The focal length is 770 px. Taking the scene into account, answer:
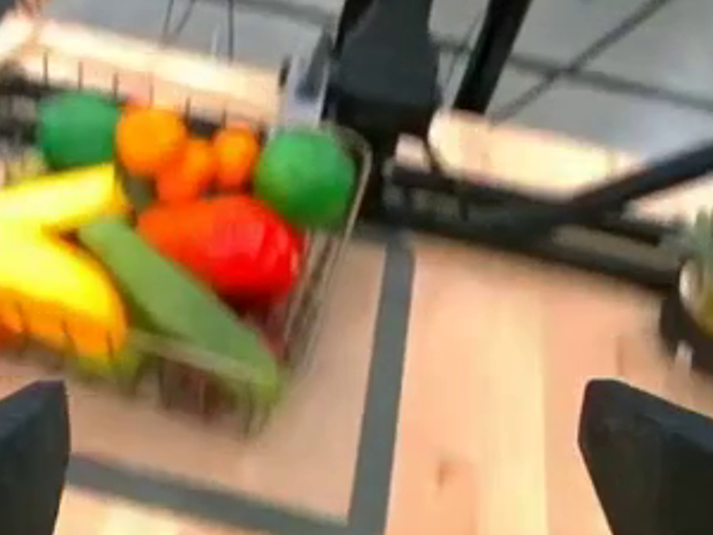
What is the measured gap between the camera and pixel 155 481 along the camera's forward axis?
48.2 centimetres

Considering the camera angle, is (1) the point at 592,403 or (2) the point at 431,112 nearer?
(1) the point at 592,403

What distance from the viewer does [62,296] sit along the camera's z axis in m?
0.435

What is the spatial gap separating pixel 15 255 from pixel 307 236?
193 millimetres

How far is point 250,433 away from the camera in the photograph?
51.9cm

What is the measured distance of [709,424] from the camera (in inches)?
3.54

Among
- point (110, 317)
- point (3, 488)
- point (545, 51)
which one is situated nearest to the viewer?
point (3, 488)

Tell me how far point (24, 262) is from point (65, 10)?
2030 mm

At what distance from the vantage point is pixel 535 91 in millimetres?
2485

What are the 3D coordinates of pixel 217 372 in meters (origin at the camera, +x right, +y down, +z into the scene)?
(-0.081, 0.060, 0.435)

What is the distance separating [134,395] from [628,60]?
2.523 meters

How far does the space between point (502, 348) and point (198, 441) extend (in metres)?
0.250

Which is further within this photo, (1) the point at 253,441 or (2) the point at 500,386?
(2) the point at 500,386

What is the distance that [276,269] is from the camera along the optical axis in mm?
479

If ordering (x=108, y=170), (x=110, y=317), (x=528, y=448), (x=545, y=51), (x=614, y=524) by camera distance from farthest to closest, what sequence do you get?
(x=545, y=51)
(x=528, y=448)
(x=108, y=170)
(x=110, y=317)
(x=614, y=524)

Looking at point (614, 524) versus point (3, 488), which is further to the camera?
point (614, 524)

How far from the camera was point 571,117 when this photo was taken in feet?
8.060

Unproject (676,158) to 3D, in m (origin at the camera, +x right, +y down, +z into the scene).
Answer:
(0.237, -0.082, 0.617)

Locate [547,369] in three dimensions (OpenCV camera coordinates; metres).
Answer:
(0.144, 0.079, 0.614)

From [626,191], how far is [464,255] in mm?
135

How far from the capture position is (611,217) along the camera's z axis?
2.350ft

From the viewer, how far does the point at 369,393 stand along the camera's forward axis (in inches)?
22.20

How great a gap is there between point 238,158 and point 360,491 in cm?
23.6
